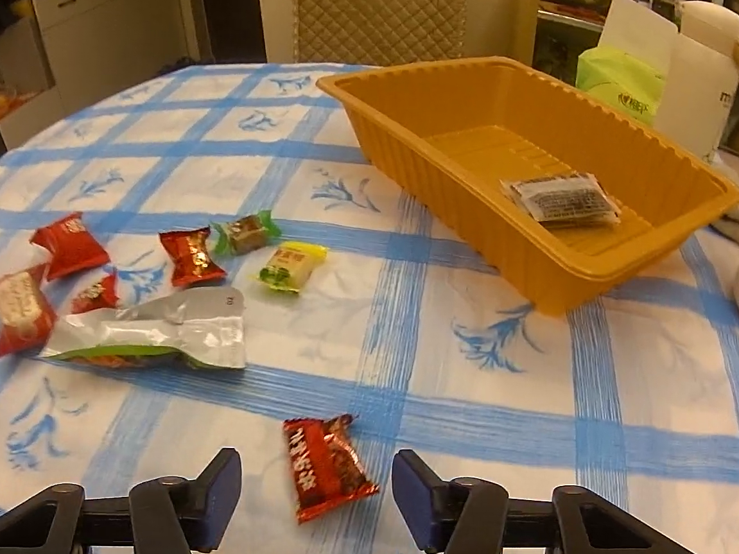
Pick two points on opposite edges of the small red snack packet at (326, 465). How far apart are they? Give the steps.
True span ≈ 2.7 cm
Edge pixels: (291, 471), (359, 460)
Span in pixels = √((359 − 291)² + (471 − 460)²) = 69 px
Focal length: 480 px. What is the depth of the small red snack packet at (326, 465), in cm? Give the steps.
Depth = focal length × true span ÷ span in pixels = 480 × 2.7 ÷ 69 = 18.8 cm
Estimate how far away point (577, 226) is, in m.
0.297
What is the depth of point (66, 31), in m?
1.740
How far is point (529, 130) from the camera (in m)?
0.379
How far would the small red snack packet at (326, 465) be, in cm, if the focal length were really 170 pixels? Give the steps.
Depth = focal length × true span ÷ span in pixels = 170 × 2.7 ÷ 69 = 6.7 cm
